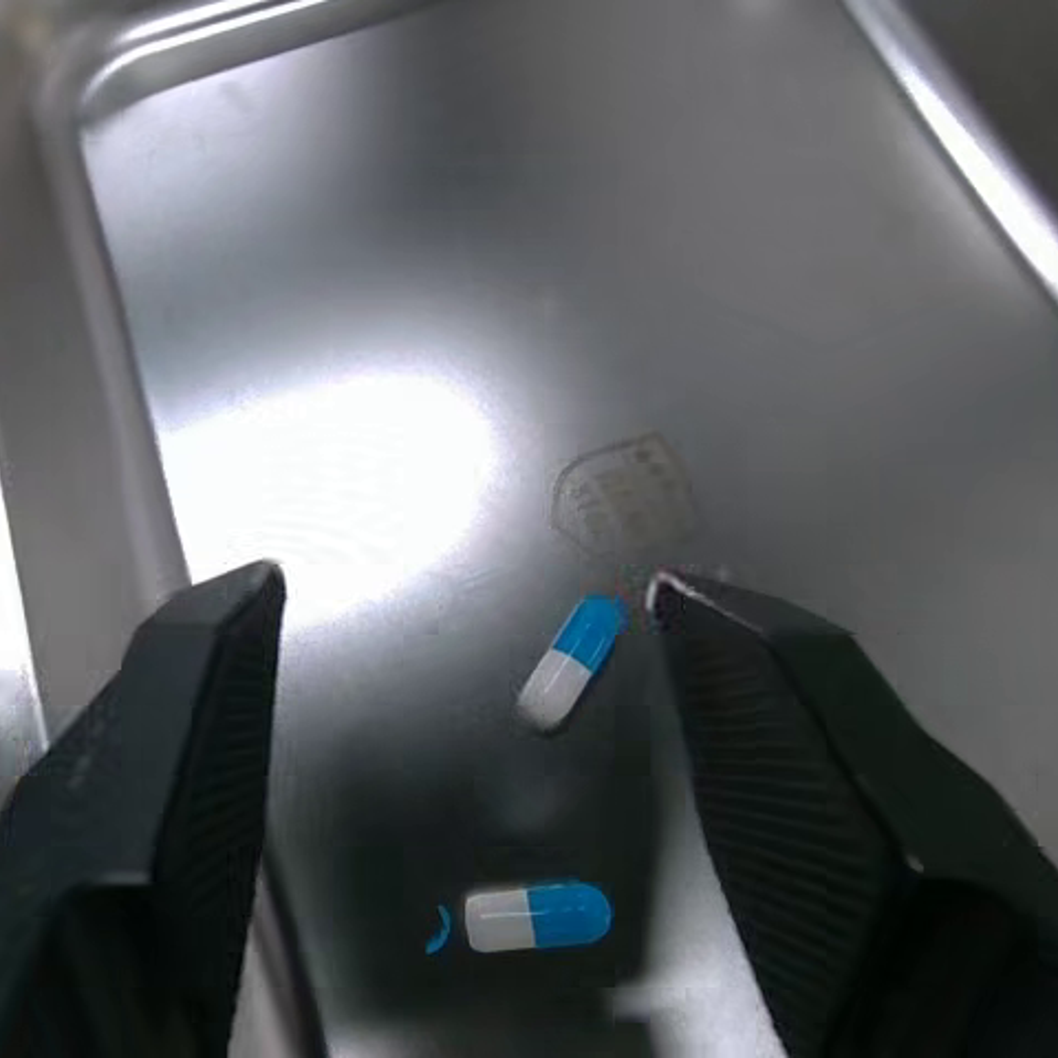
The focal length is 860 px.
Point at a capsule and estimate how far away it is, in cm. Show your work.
Position in the image: (563, 913)
Opposite edges: (465, 922), (610, 911)
Span in the image = sqrt((610 - 465)^2 + (922 - 911)^2) = 145 px
Physical span: about 2.0 cm
Depth = focal length * physical span / span in the image = 860 * 2.0 / 145 = 11.9 cm
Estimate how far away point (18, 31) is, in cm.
16.3
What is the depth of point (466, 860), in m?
0.121
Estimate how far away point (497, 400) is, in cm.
14.6
